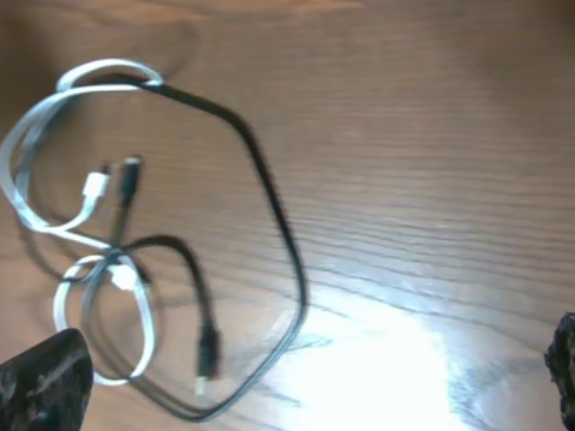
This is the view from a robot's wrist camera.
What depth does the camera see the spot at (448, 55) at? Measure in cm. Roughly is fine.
23
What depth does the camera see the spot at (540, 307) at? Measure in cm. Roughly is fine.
22
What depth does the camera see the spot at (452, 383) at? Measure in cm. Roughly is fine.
25
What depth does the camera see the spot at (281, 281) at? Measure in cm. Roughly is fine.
28
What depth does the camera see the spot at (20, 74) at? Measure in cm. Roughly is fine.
37
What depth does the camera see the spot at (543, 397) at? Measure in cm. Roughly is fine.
23
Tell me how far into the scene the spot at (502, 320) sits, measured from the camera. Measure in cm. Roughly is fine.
23
